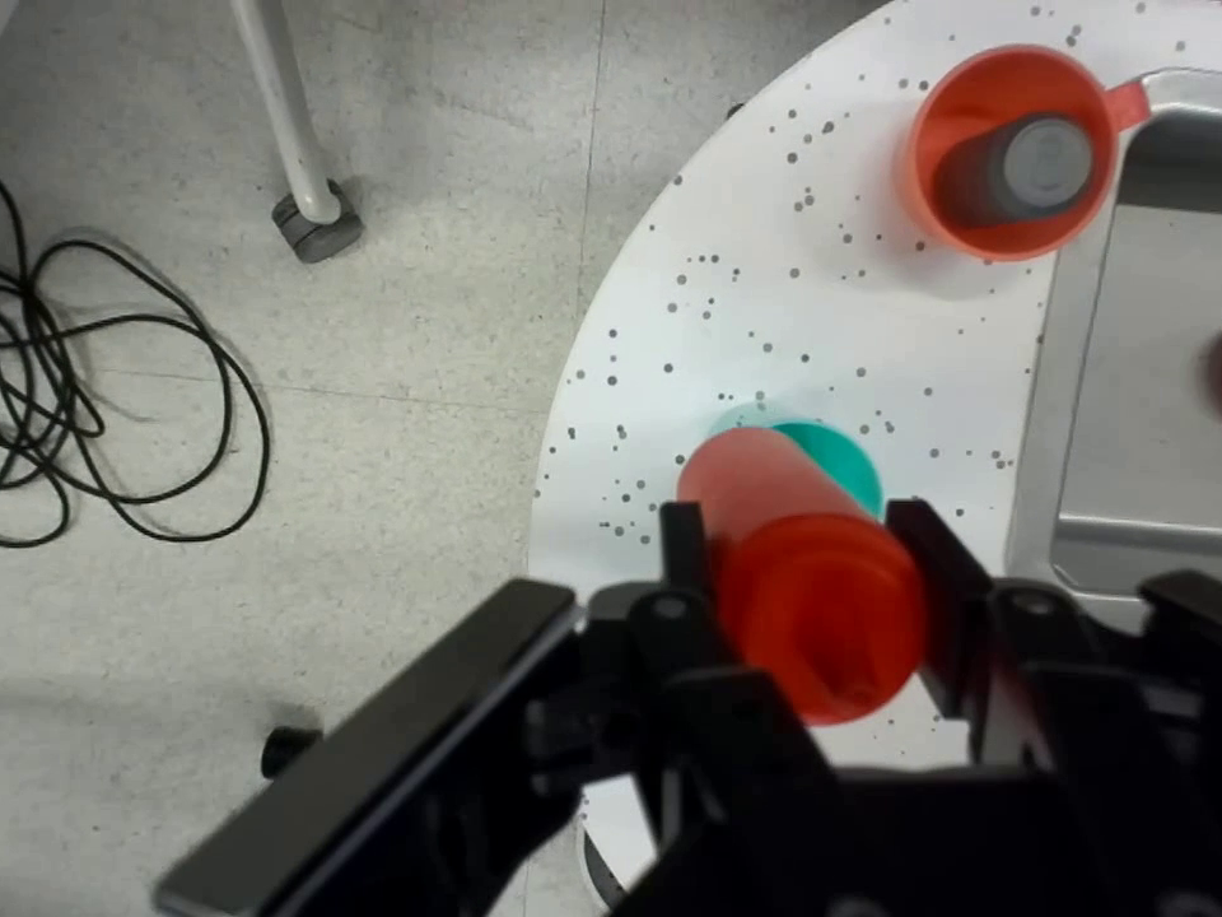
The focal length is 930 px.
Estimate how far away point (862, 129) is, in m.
0.296
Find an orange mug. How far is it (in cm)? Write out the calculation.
Position in the image: (1021, 80)
Edges: (923, 104), (1106, 195)
Apparent span = √((1106 - 923)² + (195 - 104)²) = 204 px
Real span ≈ 5.6 cm
Depth = focal length × real span / apparent span = 930 × 5.6 / 204 = 25.5 cm
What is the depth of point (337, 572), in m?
0.928
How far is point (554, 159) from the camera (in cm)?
83.9
